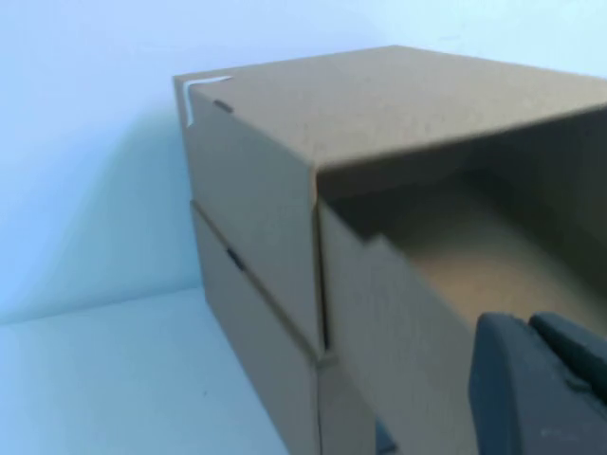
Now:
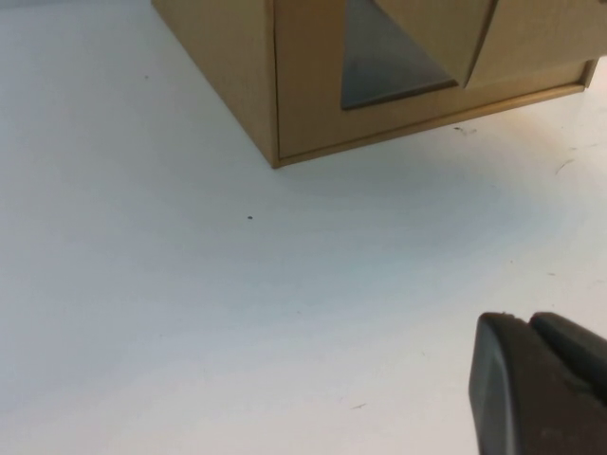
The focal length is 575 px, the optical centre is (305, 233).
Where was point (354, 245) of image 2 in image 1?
out of view
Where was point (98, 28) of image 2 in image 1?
[167, 328]
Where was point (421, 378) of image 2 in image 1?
out of view
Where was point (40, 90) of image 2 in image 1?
[120, 408]
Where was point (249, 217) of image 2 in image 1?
out of view
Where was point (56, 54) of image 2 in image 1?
[132, 361]
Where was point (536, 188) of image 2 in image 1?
out of view
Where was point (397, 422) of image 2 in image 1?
out of view
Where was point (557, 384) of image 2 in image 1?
on the gripper
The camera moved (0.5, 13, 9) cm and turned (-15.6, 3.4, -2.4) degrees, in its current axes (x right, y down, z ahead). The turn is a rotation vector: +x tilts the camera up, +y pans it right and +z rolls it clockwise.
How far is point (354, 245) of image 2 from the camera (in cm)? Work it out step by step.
Same point in image 1: out of view, so can't triangulate
Estimated depth ≈ 34.0 cm
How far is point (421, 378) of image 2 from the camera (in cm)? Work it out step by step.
Same point in image 1: out of view, so can't triangulate
Estimated depth ≈ 26.8 cm
